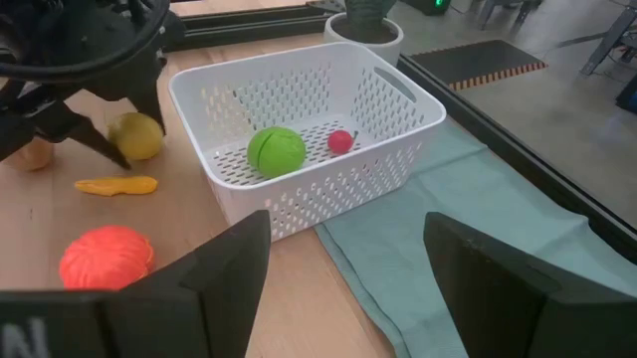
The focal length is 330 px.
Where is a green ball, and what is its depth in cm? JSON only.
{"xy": [276, 151], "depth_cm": 28.4}
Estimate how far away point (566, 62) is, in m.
2.63
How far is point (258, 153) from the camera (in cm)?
28.5
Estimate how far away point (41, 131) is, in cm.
22.3
